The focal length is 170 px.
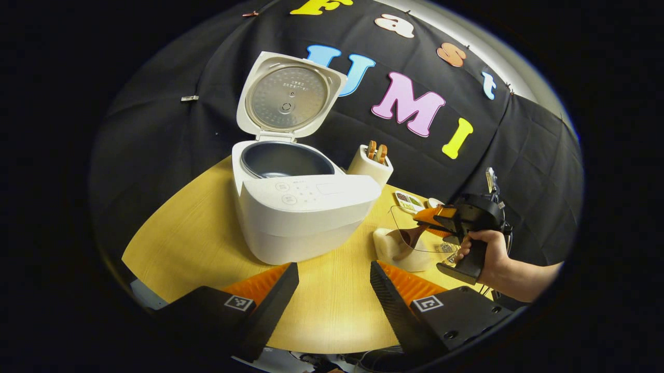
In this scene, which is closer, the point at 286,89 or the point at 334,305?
the point at 334,305

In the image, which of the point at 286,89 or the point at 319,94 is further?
the point at 319,94

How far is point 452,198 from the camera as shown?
951mm

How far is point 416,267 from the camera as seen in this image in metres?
0.344

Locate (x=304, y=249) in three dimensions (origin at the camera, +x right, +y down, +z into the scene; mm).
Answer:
(-47, 106, 246)

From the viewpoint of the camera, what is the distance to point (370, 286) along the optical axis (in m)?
0.292

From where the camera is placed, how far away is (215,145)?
0.642 metres

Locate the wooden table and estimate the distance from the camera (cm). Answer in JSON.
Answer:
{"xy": [332, 316], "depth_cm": 21.1}

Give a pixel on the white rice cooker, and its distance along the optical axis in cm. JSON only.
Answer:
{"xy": [306, 217], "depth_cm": 18.3}

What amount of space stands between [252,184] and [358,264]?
0.298 meters

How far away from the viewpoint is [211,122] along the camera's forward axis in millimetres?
572

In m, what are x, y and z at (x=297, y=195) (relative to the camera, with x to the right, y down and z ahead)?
(-0.043, 0.006, 0.189)

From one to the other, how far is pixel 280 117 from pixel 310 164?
15.7cm

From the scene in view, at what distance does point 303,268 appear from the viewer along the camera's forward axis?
0.288 metres

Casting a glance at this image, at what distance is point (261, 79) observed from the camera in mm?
247

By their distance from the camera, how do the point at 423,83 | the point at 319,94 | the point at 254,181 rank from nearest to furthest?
the point at 254,181
the point at 319,94
the point at 423,83

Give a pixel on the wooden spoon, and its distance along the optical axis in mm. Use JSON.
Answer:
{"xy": [407, 238], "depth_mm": 363}

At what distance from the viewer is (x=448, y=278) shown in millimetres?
360

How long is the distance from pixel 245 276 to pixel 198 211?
20.2 centimetres

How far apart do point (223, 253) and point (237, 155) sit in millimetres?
217
